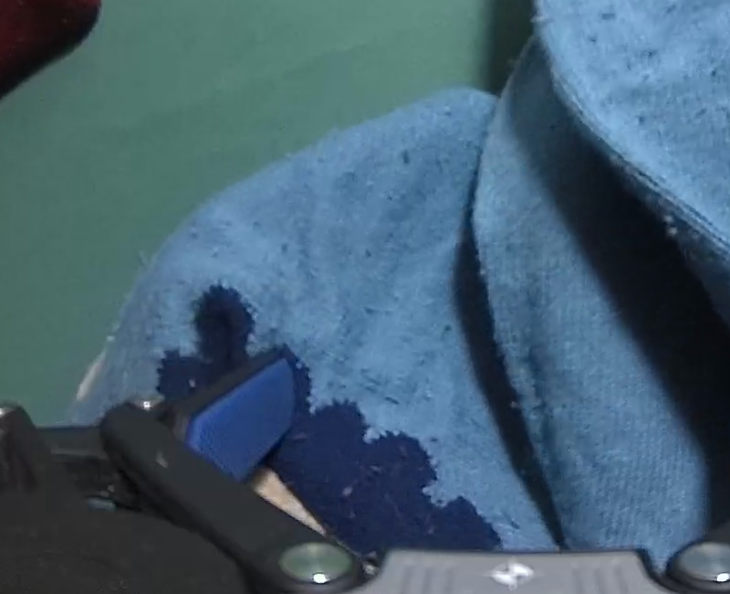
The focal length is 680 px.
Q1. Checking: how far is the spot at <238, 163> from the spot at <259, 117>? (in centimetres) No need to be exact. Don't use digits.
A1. Two centimetres.

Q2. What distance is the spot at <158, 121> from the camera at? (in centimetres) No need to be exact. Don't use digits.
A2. Twenty-four centimetres.

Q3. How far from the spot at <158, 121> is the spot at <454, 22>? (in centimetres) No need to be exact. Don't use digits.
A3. Twelve centimetres.

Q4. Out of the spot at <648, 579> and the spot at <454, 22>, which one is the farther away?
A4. The spot at <454, 22>.

